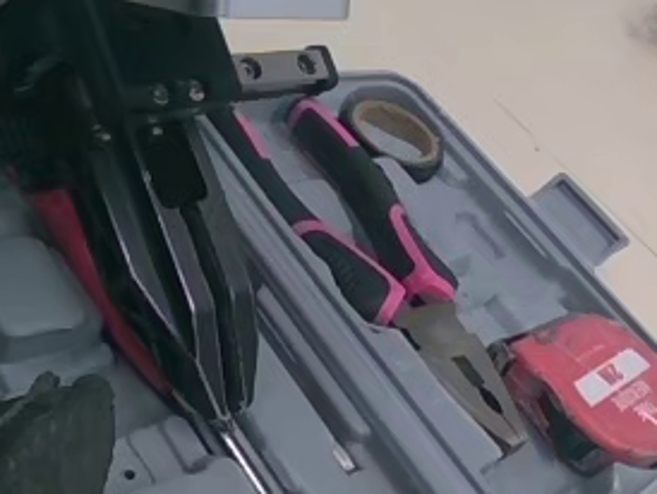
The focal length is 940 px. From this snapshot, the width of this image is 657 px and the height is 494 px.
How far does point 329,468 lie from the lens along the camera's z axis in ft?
0.779

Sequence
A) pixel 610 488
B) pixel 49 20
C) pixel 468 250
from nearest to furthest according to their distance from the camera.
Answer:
pixel 49 20
pixel 610 488
pixel 468 250

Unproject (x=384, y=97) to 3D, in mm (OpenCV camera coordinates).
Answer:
(23, -60, 387)

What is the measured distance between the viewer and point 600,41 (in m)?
0.591

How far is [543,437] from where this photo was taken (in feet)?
0.932

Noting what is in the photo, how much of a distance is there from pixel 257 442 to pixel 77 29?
0.345 ft

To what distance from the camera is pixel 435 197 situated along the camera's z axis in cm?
35.0

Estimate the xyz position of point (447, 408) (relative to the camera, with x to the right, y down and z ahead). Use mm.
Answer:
(34, 47, 267)

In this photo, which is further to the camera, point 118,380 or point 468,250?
point 468,250

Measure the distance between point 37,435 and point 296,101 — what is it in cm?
28.1

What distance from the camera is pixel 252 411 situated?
0.240 metres

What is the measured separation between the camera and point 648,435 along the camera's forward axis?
28.4 cm

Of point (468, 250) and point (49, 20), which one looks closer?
point (49, 20)

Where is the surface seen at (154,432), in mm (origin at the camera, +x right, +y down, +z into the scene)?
(-42, 45, 228)

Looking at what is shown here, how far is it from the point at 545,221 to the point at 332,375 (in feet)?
0.437

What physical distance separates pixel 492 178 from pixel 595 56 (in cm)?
24.2

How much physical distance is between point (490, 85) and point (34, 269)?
0.294 meters

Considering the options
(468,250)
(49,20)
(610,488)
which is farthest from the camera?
(468,250)

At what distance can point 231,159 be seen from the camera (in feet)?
1.009

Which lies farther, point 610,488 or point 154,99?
point 610,488

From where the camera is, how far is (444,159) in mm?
377

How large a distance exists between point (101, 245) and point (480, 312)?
138mm

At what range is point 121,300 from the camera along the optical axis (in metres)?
0.228
